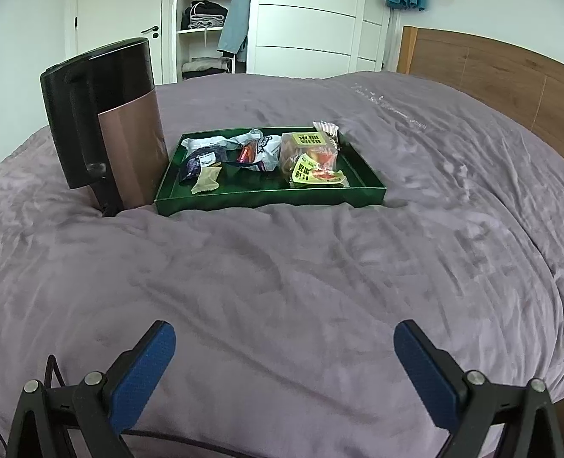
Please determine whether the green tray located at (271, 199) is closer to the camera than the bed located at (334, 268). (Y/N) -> N
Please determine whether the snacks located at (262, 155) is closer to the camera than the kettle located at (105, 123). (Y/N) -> N
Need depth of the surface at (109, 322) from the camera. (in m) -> About 0.170 metres from the camera.
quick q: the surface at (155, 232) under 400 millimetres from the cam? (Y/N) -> Y
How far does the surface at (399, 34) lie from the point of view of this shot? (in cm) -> It's roughly 125.4 centimetres from the lens.
